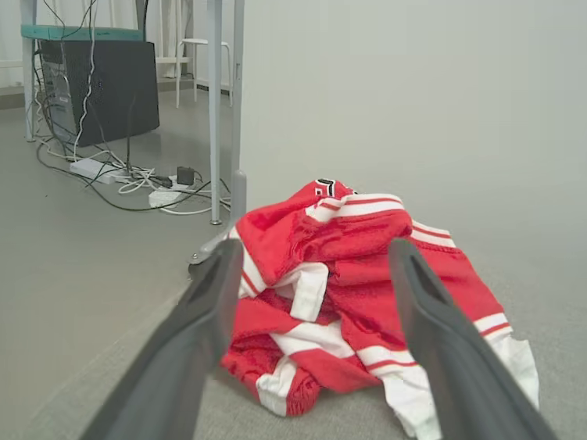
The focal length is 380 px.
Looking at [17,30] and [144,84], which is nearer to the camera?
[144,84]

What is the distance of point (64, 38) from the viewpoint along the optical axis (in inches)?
68.48

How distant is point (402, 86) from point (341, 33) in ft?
0.55

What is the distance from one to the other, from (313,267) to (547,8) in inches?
25.34

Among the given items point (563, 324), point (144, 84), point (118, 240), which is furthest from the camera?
point (144, 84)

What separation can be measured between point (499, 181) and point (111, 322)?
0.86 m

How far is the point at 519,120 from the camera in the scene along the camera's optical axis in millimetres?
663

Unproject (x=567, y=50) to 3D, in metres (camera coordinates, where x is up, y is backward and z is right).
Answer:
(0.284, -0.593, 0.456)

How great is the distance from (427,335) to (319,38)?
33.31 inches

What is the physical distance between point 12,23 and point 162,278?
2.75 m

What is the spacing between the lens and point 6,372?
0.73m

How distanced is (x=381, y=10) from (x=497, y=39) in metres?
0.23

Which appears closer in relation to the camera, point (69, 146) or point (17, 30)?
point (69, 146)

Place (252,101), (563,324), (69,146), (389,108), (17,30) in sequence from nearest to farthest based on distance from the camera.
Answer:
(563,324) < (389,108) < (252,101) < (69,146) < (17,30)

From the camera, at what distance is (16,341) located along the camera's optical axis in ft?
2.62

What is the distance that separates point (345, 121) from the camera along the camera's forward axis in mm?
847

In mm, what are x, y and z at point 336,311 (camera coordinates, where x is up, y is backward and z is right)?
(-72, -298, 34)

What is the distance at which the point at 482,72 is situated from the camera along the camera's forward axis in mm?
671

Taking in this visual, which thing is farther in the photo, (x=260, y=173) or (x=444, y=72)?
(x=260, y=173)

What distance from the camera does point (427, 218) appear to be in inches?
31.81

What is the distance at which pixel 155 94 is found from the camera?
2.25 m

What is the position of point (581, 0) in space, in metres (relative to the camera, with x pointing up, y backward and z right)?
(0.354, -0.563, 0.460)

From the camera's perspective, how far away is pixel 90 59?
1.87 m
